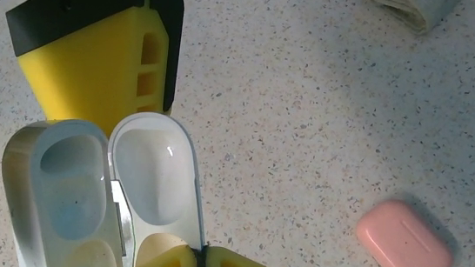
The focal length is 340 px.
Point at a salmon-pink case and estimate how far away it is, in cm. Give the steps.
Location: (403, 244)
Endpoints: (380, 265), (428, 224)
Size in the image = √((428 − 380)² + (265 − 224)²) = 63 px
Real size ≈ 4.4 cm
Distance from the camera = focal length × real size ÷ size in the image = 340 × 4.4 ÷ 63 = 23.7 cm
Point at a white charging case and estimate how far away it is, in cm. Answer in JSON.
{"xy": [62, 205], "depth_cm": 8.8}
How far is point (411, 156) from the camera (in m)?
0.272
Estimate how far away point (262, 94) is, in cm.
32.2
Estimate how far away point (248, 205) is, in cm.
29.3
